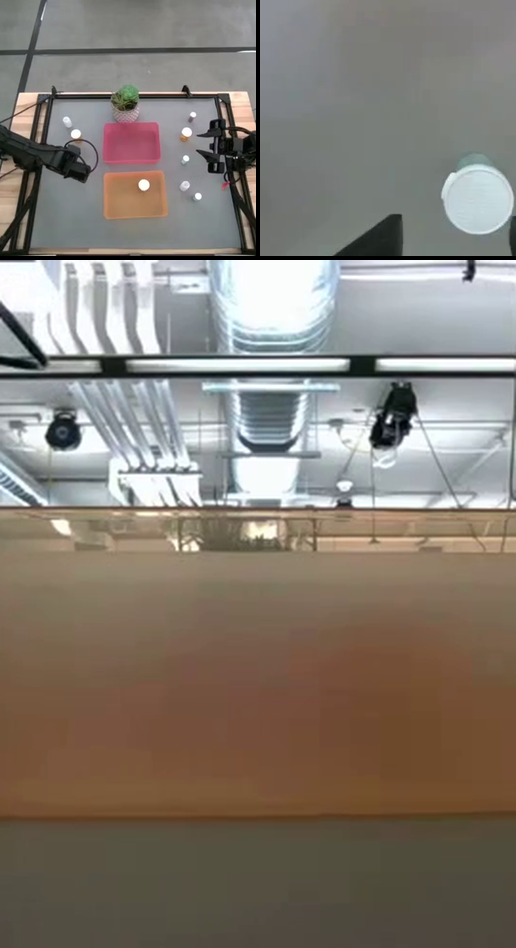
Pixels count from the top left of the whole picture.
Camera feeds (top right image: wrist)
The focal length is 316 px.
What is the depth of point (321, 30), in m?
0.173
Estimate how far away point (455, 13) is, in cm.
16.5
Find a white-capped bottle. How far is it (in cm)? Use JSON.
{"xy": [477, 199], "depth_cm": 12.6}
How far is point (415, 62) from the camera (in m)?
0.172
